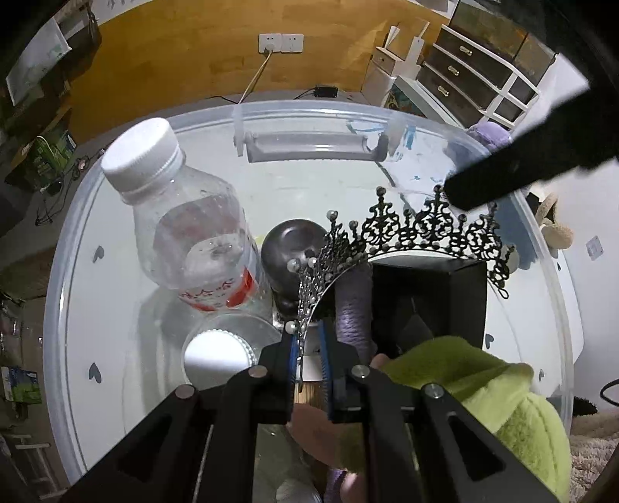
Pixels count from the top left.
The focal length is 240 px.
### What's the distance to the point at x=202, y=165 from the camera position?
34.3 centimetres

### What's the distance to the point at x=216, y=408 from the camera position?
6.4 centimetres

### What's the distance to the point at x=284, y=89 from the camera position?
76.7 centimetres

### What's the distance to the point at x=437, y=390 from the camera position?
6.4 centimetres

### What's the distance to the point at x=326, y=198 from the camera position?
33.8 centimetres

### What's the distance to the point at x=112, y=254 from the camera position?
26.5 centimetres

